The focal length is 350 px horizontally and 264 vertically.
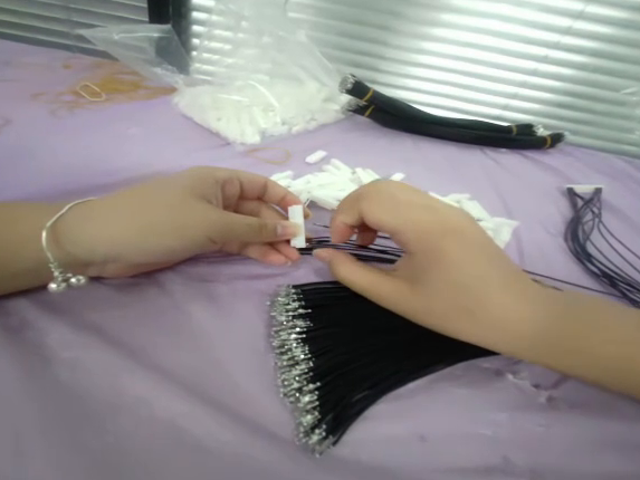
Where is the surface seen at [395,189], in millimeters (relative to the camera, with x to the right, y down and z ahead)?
(37, -34, 176)

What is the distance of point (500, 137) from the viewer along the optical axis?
0.515 meters

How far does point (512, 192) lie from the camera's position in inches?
15.16

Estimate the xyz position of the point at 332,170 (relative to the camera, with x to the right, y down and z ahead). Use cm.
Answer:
(1.0, -8.7, 32.8)

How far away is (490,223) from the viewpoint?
0.303m

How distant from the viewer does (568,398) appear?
190 mm

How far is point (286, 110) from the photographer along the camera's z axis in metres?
0.404

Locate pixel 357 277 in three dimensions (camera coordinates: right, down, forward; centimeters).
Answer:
(1.8, 2.5, 18.5)

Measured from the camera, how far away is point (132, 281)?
18.2 cm

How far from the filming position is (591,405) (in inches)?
7.43

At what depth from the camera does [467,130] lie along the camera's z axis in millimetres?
504

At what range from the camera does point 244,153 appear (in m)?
0.329

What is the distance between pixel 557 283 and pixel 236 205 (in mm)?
236

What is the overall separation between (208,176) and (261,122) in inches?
8.98

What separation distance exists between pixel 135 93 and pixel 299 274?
386mm

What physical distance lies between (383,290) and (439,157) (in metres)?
0.323
